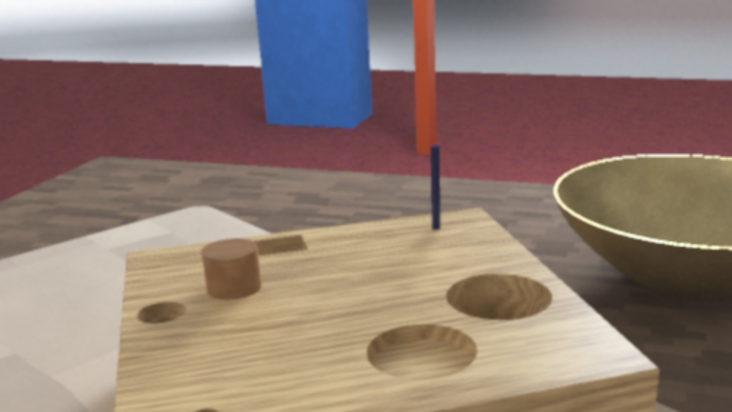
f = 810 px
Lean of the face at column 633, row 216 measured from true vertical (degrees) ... 49
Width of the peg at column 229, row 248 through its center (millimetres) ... 27
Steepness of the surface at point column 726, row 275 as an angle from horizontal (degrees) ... 49
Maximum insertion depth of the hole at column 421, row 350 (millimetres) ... 8
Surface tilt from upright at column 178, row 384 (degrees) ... 90
